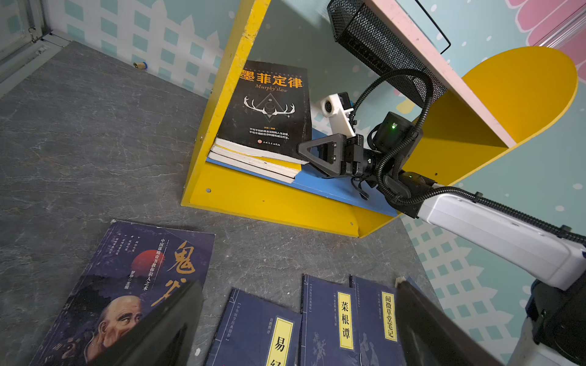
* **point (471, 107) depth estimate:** 12.0 inches
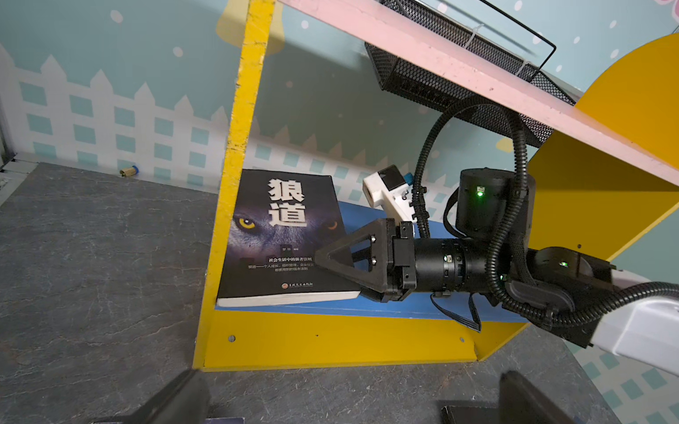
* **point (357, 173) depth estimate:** 27.9 inches
